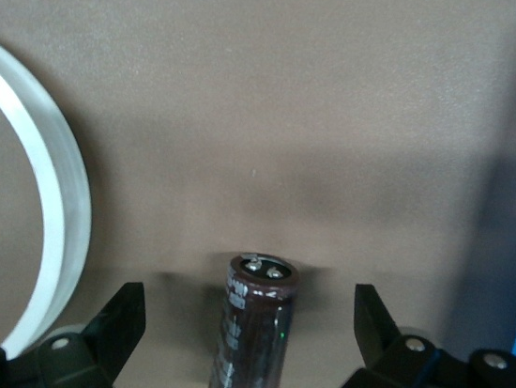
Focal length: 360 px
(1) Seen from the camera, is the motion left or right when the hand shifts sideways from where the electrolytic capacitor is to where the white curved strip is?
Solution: left
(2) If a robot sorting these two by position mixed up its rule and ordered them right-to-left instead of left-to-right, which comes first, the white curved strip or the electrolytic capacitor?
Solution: the electrolytic capacitor
